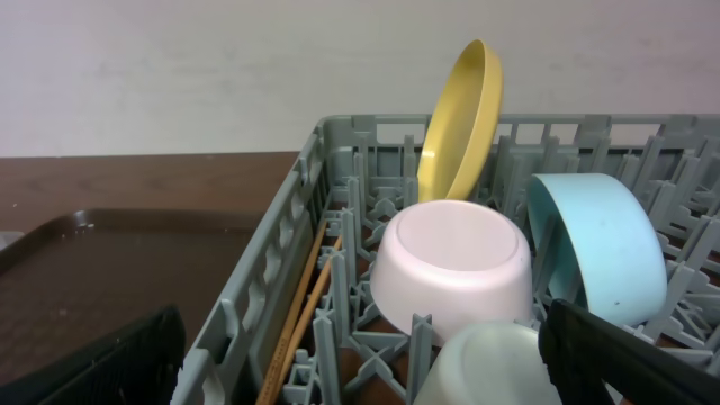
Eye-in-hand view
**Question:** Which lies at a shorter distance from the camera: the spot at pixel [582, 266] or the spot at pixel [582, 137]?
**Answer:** spot at pixel [582, 266]

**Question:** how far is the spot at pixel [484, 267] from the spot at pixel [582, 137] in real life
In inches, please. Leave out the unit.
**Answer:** 12.5

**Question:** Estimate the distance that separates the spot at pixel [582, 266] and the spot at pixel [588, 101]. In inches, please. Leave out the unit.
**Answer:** 17.7

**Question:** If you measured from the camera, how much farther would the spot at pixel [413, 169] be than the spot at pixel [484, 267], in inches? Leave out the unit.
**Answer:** 8.8

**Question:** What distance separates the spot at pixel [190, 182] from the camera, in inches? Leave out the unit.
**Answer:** 20.7

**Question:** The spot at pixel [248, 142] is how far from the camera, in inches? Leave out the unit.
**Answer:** 23.9

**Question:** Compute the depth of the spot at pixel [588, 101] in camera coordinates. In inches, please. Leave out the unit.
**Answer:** 21.6

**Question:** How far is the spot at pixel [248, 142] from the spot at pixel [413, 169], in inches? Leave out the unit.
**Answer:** 11.9

